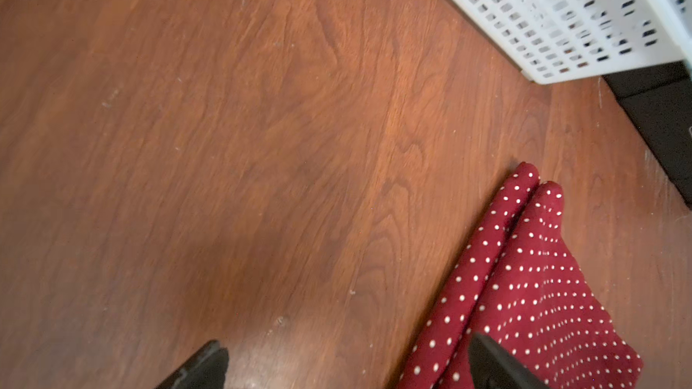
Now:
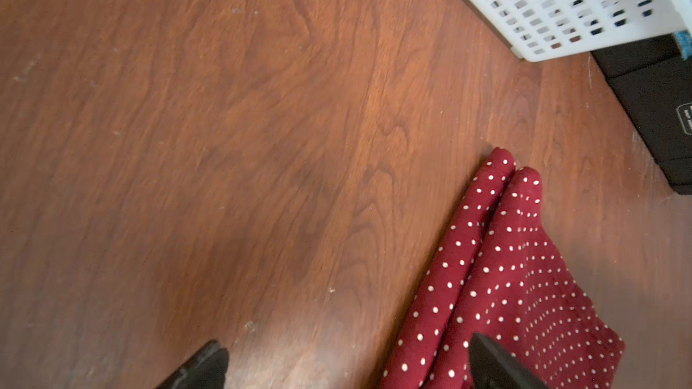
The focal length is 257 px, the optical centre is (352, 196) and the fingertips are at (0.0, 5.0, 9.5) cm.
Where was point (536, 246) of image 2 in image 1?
[556, 256]
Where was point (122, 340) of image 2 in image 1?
[175, 326]
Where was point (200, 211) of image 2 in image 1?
[242, 217]
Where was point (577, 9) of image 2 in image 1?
[584, 39]
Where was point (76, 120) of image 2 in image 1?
[146, 138]
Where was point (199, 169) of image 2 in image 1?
[242, 180]
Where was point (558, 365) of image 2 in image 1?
[574, 374]
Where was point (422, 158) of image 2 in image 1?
[436, 173]
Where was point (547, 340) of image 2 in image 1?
[565, 348]
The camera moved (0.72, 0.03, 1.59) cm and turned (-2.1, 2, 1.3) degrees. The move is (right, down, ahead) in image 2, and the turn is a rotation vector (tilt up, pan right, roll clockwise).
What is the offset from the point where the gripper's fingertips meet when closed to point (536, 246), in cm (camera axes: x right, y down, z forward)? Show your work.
In image 1: (556, 256)
Lens distortion: small
With the camera's turn undone = (556, 256) rotated by (2.1, -2, -1.3) degrees = (541, 240)
Parallax in y = 240 − 246 = -6 px, too small to triangulate
Estimated depth ≈ 22.6 cm
Right of the camera ≈ 16.3 cm
Down from the camera ≈ 4.1 cm
From the fingertips = (right, down, depth) − fingertips = (16.3, 4.1, 22.6) − (0.0, 5.0, 9.5) = (16.3, -0.9, 13.1) cm
Between the fingers? no
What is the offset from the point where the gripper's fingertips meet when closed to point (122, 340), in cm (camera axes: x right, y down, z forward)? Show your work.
In image 1: (175, 326)
Lens distortion: small
With the camera's turn undone = (175, 326) rotated by (2.1, -2, -1.3) degrees = (168, 321)
Parallax in x = 168 − 122 = 46 px
Pixels from centre = 168 − 352 = -184 px
Depth = (focal length × move right − pixels from centre × move ahead) / parallax = (257 × 0.72 − (-184) × 1.59) / 46 = (185.04 − (-292.56)) / 46 = 477.6 / 46 = 10.4 cm
Right of the camera ≈ -9.4 cm
Down from the camera ≈ 5.5 cm
From the fingertips = (right, down, depth) − fingertips = (-9.4, 5.5, 10.4) − (0.0, 5.0, 9.5) = (-9.4, 0.5, 0.9) cm
Between the fingers? no
